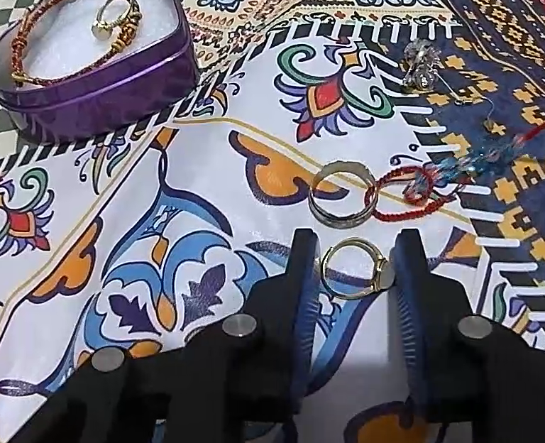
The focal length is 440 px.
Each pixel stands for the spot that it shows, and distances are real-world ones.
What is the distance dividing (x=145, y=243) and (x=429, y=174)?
0.313ft

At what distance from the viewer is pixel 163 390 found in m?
0.074

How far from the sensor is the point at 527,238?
0.394 feet

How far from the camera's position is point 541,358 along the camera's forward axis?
0.069 metres

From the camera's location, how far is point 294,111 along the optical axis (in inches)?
5.85

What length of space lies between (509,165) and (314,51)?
0.086 m

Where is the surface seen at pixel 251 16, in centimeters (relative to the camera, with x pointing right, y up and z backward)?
(-1.3, 9.9, -19.9)

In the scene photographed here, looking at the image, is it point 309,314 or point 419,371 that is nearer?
point 419,371

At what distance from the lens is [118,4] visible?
0.181 m

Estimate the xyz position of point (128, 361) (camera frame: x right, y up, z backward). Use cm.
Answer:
(-2.8, -2.7, -7.6)

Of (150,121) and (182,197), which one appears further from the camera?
(150,121)

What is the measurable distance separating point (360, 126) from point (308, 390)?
90 mm

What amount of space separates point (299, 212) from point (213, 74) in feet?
0.290

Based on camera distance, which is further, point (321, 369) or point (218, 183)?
point (218, 183)

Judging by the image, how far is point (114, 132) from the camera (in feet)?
0.602

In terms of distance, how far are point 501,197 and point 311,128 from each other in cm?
6.9

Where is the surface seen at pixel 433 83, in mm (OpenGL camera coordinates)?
(64, 55, -161)

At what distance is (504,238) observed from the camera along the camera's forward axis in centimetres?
12.2

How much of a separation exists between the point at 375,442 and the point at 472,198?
82 millimetres

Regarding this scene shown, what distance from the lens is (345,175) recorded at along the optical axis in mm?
138

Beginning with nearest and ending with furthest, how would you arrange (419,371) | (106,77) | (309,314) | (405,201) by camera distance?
(419,371) < (309,314) < (405,201) < (106,77)

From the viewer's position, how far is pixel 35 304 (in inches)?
5.61

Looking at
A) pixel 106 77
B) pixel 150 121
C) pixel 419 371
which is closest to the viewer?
pixel 419 371
